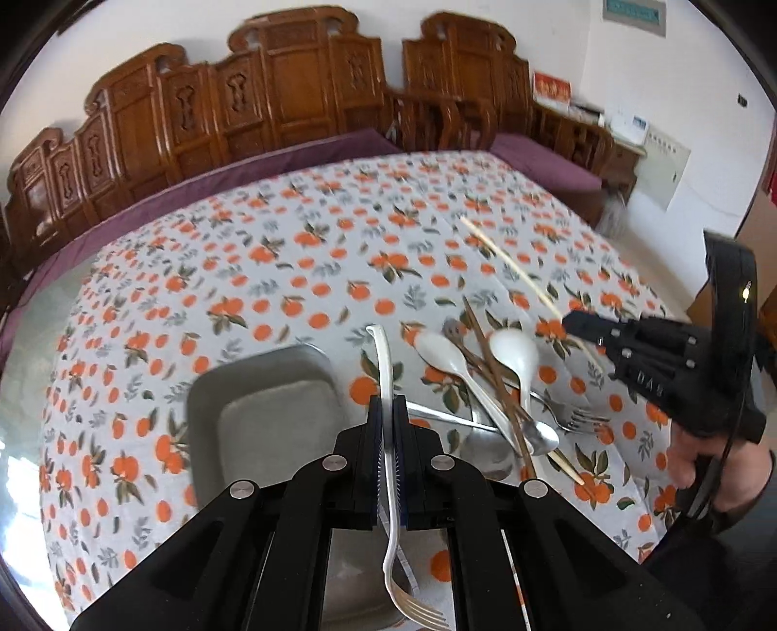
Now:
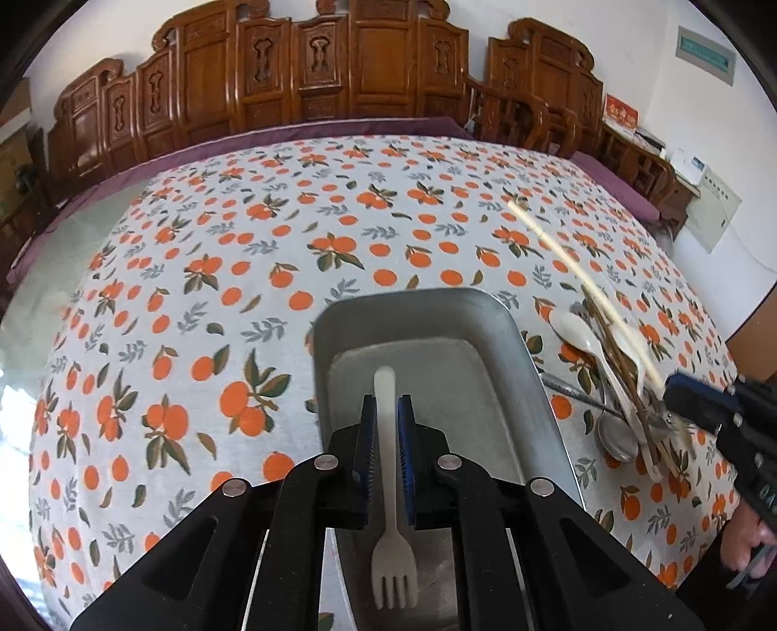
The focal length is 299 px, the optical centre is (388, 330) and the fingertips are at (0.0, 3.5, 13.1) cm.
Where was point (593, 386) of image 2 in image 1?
[462, 404]
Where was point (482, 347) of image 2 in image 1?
[332, 384]
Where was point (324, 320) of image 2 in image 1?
[195, 390]
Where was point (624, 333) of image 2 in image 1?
[503, 343]
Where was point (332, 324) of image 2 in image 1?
[204, 390]
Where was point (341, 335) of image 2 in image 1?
[215, 396]
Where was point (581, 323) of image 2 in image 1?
[444, 343]
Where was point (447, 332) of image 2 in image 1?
[304, 376]
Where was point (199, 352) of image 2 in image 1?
[139, 415]
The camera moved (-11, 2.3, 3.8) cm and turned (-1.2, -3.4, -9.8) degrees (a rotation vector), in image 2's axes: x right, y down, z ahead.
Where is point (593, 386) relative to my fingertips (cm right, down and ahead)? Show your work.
Same point in image 1: (462, 404)
Lens distortion: too large to triangulate
Depth by eye ≈ 21.3 cm
Right of the camera ≈ 17.9 cm
Down from the camera ≈ 4.9 cm
Offset = (right, down, depth) - fingertips = (17.9, 4.9, 21.3) - (0.0, 3.5, 13.1) = (17.9, 1.4, 8.2) cm
Between the fingers? no
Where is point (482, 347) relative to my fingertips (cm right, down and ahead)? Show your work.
Same point in image 1: (332, 384)
Lens distortion: small
With the camera's turn undone = (332, 384) rotated by (1.2, 3.4, 9.8) degrees = (343, 368)
Disparity in x = 343 - 482 = -139 px
Pixels from centre = 343 - 388 = -45 px
Depth = (focal length · move right - pixels from centre · move ahead) / disparity = (299 · (-11) - (-45) · 3.8) / (-139) = (-3289 - (-171)) / (-139) = -3118 / (-139) = 22.4 cm
Right of the camera ≈ 7.3 cm
Down from the camera ≈ 1.3 cm
Offset = (right, down, depth) - fingertips = (7.3, 1.3, 22.4) - (0.0, 3.5, 13.1) = (7.3, -2.2, 9.3) cm
Between the fingers? no
